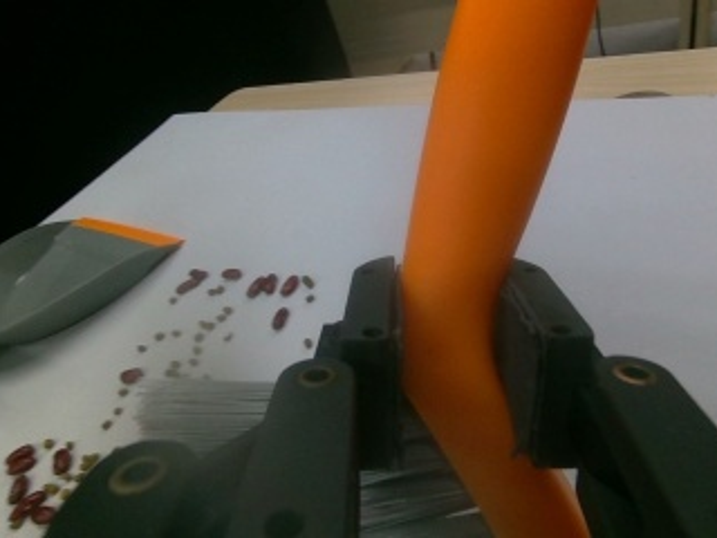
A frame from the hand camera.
From the camera, how far is the spot at pixel (92, 146)? Give it in millimetres.
=> 915 mm
How far is the spot at pixel (92, 146) to the spot at pixel (196, 72)? Give it in millimetres.
=> 270 mm
I need the actual distance from the spot at pixel (424, 330) to the spot at pixel (664, 247), not the on-screen one. Give it in millimetres.
=> 188 mm
Where along the depth axis is the spot at pixel (709, 68), counting from the camera? Give it in millimetres.
=> 330 mm
Is the spot at pixel (397, 297) set back farther from the camera than the spot at pixel (664, 247)? Write 1 for yes and 0 for no.
=> 0
Between the spot at pixel (532, 332) and the spot at pixel (196, 72), which is nearer the lens?
=> the spot at pixel (532, 332)
Looking at this photo, what's the depth of the spot at pixel (424, 330)? Give it in millimetres.
=> 86 mm
how far apart the spot at pixel (397, 297) and the spot at pixel (532, 332)
Give it in millimetres.
=> 25 mm
